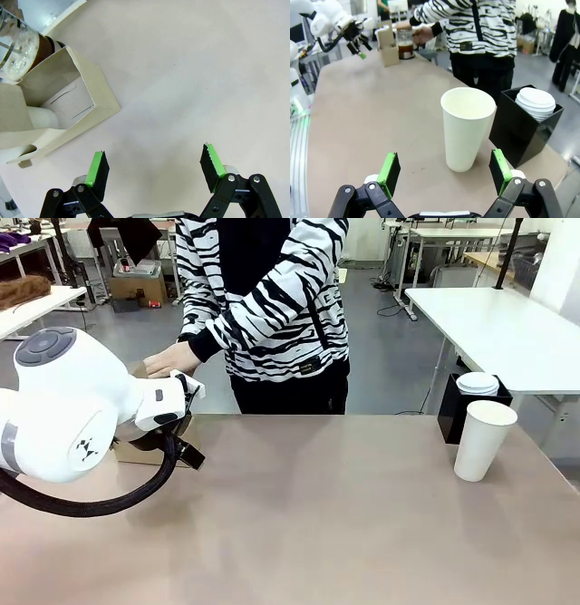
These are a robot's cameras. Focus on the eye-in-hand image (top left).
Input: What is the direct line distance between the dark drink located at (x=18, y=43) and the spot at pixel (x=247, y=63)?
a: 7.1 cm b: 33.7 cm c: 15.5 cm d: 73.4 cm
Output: b
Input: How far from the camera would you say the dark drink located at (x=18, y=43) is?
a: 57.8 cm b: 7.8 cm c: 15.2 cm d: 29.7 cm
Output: c
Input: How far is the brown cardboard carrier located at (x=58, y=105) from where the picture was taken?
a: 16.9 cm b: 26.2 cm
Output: b
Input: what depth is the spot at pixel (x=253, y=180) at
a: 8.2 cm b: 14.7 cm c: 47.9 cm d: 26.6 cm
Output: a
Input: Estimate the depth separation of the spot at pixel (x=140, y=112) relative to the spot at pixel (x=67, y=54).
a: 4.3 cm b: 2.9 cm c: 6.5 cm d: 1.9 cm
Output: c
